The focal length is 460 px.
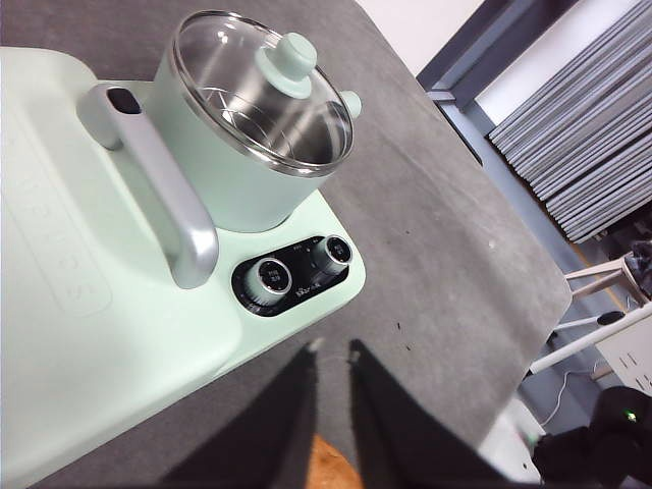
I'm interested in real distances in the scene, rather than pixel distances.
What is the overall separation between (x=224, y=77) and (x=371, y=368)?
1.002 ft

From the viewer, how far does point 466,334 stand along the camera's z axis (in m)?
0.60

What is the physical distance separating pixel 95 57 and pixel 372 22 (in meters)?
0.70

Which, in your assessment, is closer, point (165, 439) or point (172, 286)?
point (172, 286)

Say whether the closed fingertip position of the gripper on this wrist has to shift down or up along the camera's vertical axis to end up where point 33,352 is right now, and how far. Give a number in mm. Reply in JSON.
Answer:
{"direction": "down", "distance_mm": 22}

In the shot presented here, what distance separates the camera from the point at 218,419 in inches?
13.76

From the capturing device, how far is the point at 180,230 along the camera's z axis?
0.27 metres

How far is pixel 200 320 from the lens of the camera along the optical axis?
282 millimetres

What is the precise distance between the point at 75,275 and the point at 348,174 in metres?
0.43

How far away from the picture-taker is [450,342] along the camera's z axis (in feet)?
1.86

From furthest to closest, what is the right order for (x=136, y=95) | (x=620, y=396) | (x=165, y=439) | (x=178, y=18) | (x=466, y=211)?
1. (x=466, y=211)
2. (x=178, y=18)
3. (x=620, y=396)
4. (x=136, y=95)
5. (x=165, y=439)

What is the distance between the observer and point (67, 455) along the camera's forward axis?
221mm

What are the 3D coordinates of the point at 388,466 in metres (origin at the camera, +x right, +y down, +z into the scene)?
(0.009, 0.035, 0.073)

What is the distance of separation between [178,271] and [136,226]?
0.04m

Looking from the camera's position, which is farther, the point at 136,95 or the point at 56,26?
the point at 56,26

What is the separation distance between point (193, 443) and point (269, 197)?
0.609 feet

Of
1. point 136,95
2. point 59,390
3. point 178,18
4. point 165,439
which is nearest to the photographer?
point 59,390

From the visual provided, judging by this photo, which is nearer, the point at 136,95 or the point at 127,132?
the point at 127,132

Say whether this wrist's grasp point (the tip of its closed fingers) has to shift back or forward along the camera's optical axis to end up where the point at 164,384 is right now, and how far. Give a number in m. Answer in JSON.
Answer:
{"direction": "forward", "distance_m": 0.128}

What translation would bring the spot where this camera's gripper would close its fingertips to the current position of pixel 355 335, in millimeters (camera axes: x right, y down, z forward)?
(21, 65, 356)

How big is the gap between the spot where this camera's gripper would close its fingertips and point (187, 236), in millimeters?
174

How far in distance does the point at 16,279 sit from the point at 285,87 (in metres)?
0.21

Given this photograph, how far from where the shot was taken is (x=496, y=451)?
510 mm

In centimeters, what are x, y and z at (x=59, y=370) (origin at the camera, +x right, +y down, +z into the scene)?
(-13.3, 6.1, 22.5)

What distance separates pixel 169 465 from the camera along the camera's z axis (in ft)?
1.03

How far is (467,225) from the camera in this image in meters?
0.76

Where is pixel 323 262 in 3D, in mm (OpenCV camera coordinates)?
(-9, 16, 409)
